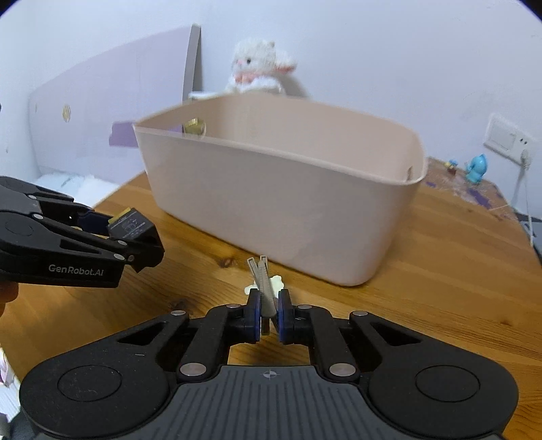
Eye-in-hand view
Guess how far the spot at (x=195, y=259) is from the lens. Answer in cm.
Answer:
Its depth is about 25.5 centimeters.
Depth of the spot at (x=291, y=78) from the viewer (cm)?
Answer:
Close to 55.5 centimeters.
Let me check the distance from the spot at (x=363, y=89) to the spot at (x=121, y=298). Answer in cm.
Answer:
Roughly 62.8 centimeters.
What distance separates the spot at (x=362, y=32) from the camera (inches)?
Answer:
16.1 inches.
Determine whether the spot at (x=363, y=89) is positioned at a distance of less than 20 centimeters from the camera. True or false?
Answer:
false
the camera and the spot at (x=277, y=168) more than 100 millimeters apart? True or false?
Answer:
true
